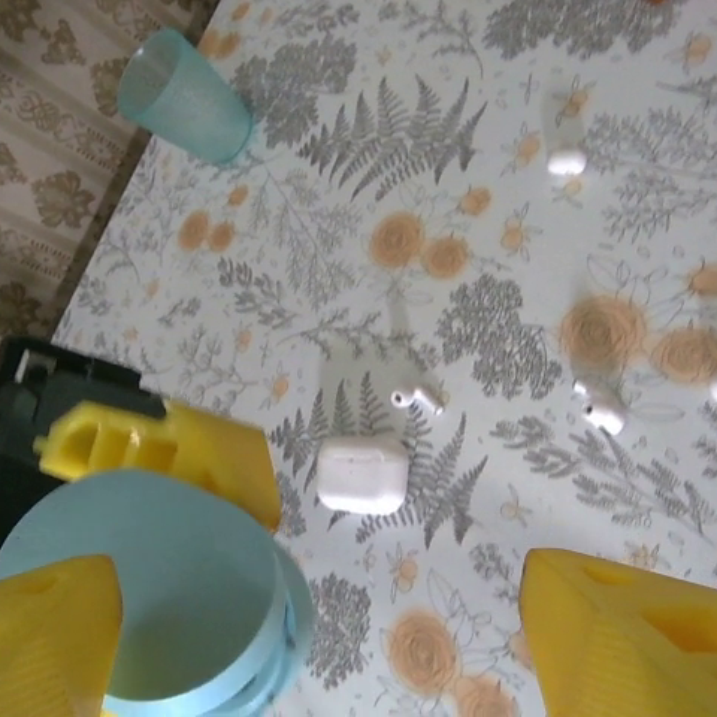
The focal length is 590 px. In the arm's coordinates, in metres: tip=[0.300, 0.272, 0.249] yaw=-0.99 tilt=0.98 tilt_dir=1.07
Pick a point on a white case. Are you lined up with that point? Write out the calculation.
White case: at (362, 475)
Where the gripper would land if it went straight down: (607, 582)
Offset right in the picture ≈ -0.117 m
Offset up in the picture ≈ 0.062 m
Picture right, in the arm's axes = (cos(yaw), sin(yaw)) = (cos(-0.99), sin(-0.99)) = (0.549, -0.836)
Picture up, in the arm's axes = (-sin(yaw), cos(yaw)) = (0.836, 0.549)
Move = offset right * picture right + offset up * picture up = -0.117 * (0.549, -0.836) + 0.062 * (0.836, 0.549) = (-0.012, 0.132) m
Target = tip + move = (0.300, 0.272) + (-0.012, 0.132) = (0.288, 0.404) m
Length of the move = sqrt((-0.012)^2 + 0.132^2) = 0.133 m
Lined up (within 0.02 m)? 0.133 >= 0.02, so no
